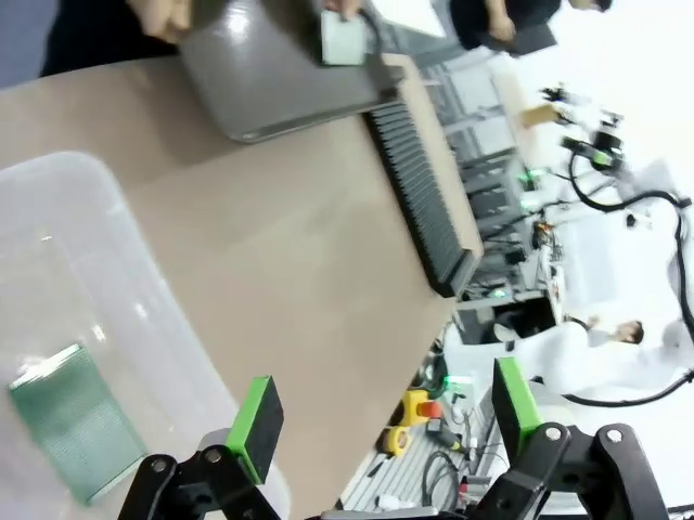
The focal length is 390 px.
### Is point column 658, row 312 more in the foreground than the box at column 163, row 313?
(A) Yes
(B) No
(B)

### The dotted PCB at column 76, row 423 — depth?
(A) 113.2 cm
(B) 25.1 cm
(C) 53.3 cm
(B)

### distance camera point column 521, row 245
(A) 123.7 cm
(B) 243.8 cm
(B)

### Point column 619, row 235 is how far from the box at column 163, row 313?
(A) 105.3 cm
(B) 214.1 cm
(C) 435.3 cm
(C)

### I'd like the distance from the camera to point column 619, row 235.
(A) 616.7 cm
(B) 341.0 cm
(B)

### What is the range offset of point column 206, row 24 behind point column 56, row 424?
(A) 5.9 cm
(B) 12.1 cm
(B)

